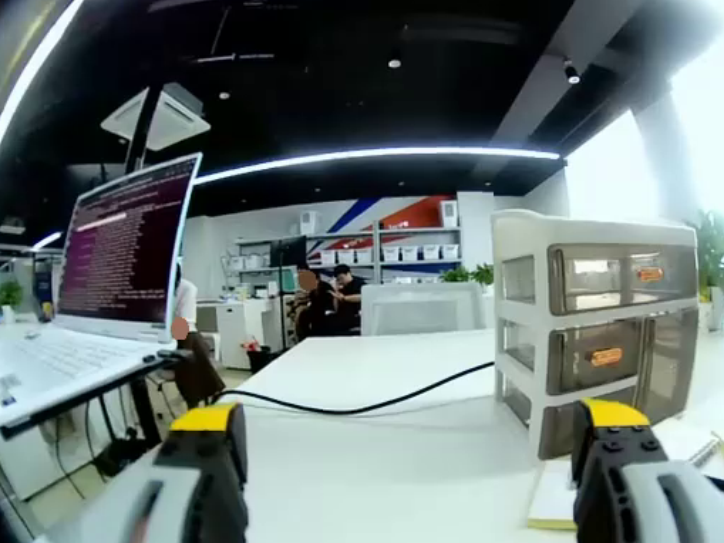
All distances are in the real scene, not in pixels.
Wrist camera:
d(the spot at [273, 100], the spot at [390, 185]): 2.89 m.
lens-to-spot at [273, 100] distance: 2.73 m.
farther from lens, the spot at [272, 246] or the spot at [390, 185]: The spot at [390, 185].
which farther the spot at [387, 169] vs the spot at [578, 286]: The spot at [387, 169].
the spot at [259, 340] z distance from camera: 3.19 m.
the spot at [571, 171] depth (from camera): 3.32 m.
